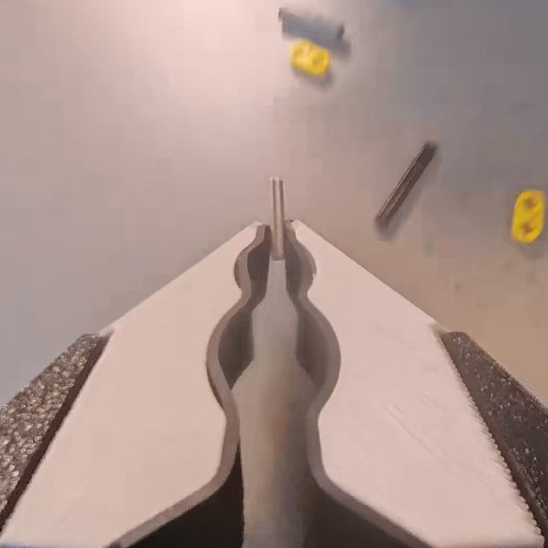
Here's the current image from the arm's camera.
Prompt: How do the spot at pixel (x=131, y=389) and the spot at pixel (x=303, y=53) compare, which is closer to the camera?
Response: the spot at pixel (x=131, y=389)

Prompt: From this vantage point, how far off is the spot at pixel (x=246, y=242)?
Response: Close to 4.9 inches.

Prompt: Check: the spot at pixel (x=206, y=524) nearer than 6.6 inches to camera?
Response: Yes.

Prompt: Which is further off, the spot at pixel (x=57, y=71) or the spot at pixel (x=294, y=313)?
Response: The spot at pixel (x=57, y=71).

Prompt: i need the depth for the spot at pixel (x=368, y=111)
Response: I'd say 7.3 inches.

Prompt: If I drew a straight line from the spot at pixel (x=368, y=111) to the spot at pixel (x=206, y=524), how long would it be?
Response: Close to 5.9 inches.

